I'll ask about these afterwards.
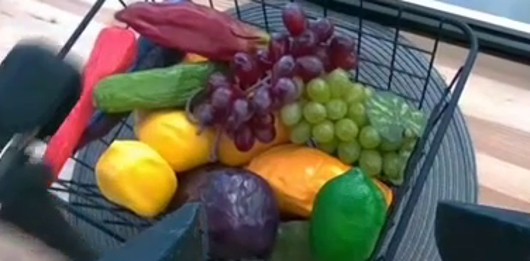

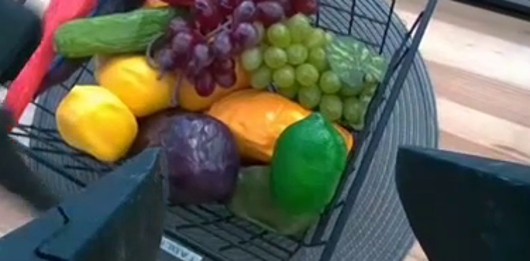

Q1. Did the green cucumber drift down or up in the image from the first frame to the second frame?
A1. up

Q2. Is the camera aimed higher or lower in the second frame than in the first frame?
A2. lower

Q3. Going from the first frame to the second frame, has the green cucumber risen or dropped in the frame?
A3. risen

